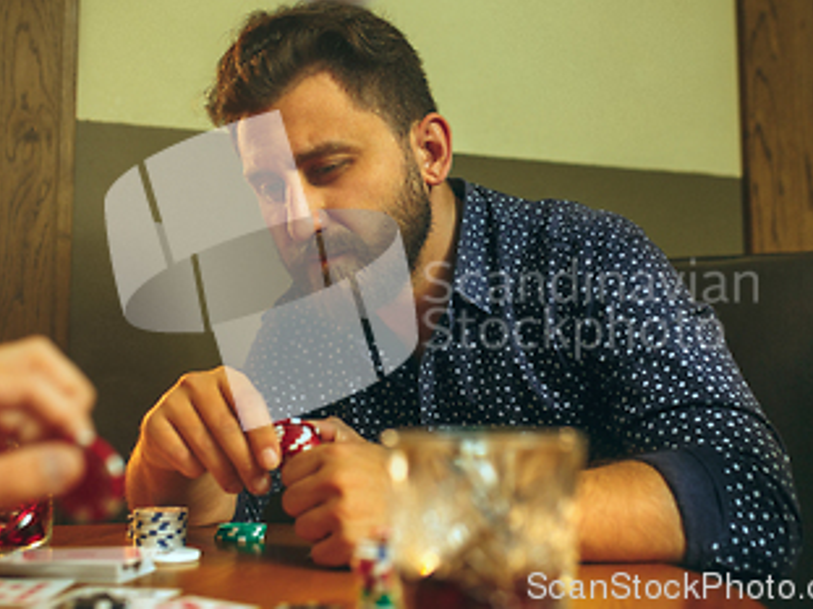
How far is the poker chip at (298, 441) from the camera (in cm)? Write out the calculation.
Edges: (279, 446), (320, 434)
Physical size: about 4.3 cm
Size in pixels = sqrt((320 - 279)^2 + (446 - 434)^2) = 43 px
Focal length: about 880 px
Distance from the camera = focal length * physical size / size in pixels = 880 * 4.3 / 43 = 88.0 cm
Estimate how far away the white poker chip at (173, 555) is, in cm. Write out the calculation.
Edges: (151, 556), (201, 554)
Physical size: about 4.7 cm
Size in pixels = sqrt((201 - 151)^2 + (556 - 554)^2) = 50 px
Distance from the camera = focal length * physical size / size in pixels = 880 * 4.7 / 50 = 82.7 cm
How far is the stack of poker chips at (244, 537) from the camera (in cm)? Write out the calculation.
Edges: (215, 534), (265, 538)
Physical size: about 5.6 cm
Size in pixels = sqrt((265 - 215)^2 + (538 - 534)^2) = 50 px
Distance from the camera = focal length * physical size / size in pixels = 880 * 5.6 / 50 = 98.6 cm
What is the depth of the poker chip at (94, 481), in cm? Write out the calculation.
Edges: (95, 437), (94, 522)
Physical size: about 4.7 cm
Size in pixels = sqrt((95 - 94)^2 + (522 - 437)^2) = 85 px
Distance from the camera = focal length * physical size / size in pixels = 880 * 4.7 / 85 = 48.7 cm
